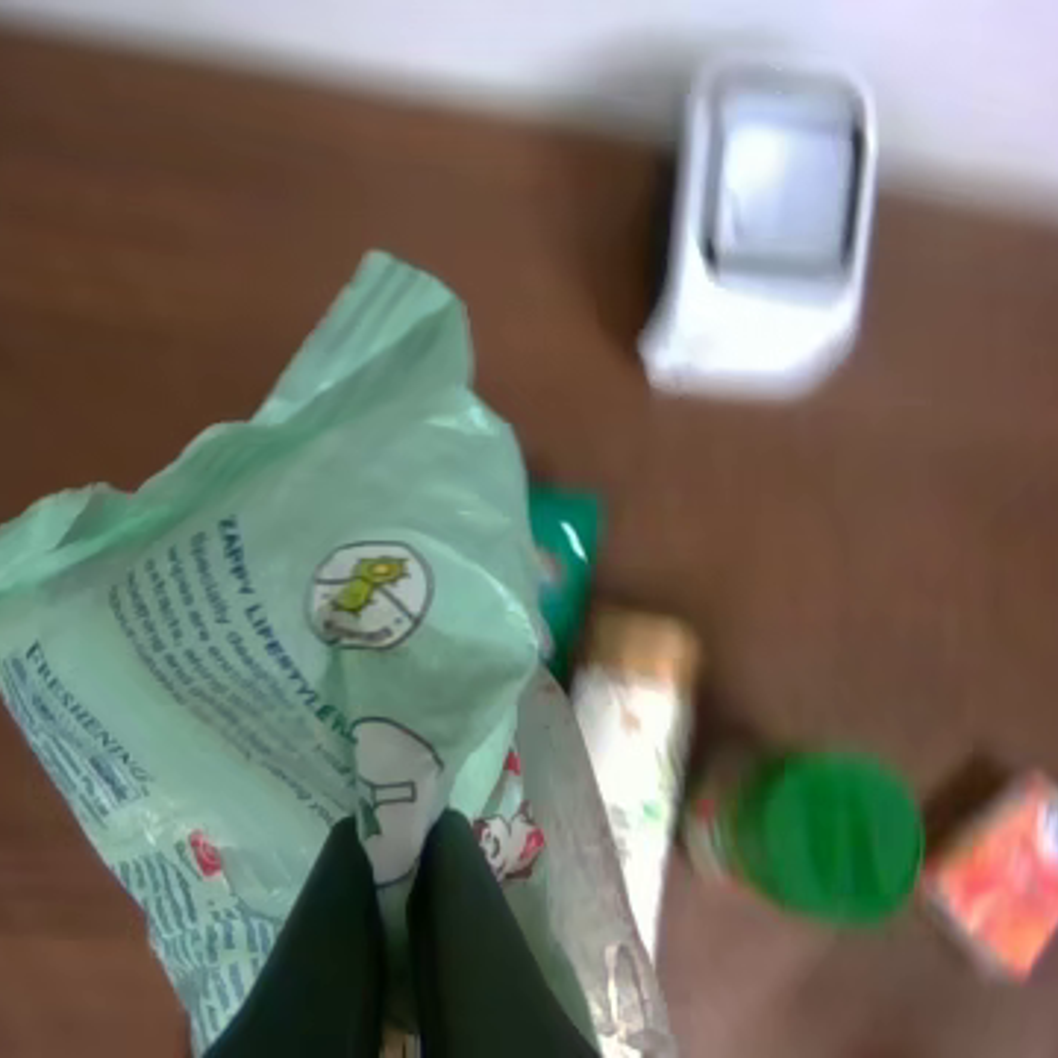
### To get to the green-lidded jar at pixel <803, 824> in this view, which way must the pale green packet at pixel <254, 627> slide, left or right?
right

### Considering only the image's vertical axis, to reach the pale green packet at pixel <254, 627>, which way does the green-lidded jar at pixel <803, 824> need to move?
up

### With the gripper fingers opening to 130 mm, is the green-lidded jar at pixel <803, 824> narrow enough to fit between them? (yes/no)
yes

